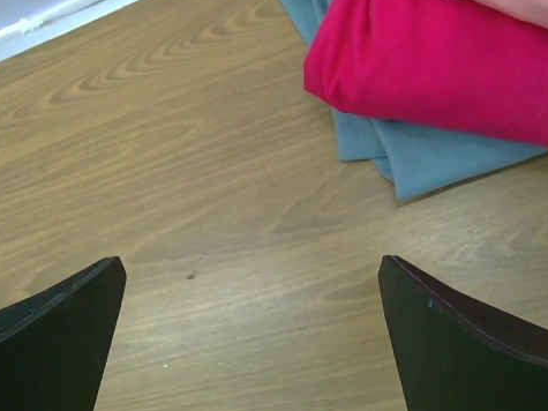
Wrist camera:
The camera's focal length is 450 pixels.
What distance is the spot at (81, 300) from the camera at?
11.6 cm
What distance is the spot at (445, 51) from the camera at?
25.1 cm
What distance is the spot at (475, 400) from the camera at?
8.3 cm
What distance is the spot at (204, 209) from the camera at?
37.1 cm
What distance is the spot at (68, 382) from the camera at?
10.9 cm
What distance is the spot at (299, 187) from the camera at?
35.2 cm
